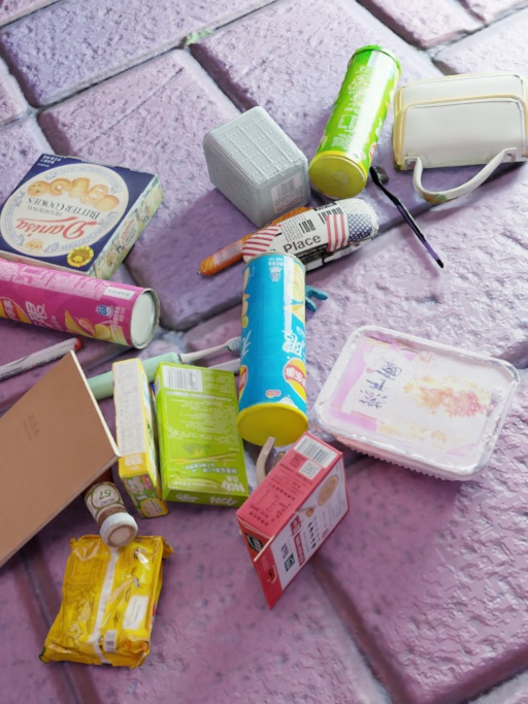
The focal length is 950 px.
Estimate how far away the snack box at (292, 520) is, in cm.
85.5
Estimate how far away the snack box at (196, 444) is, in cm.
96.0
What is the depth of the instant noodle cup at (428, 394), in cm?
92.7
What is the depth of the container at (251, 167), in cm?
115.4
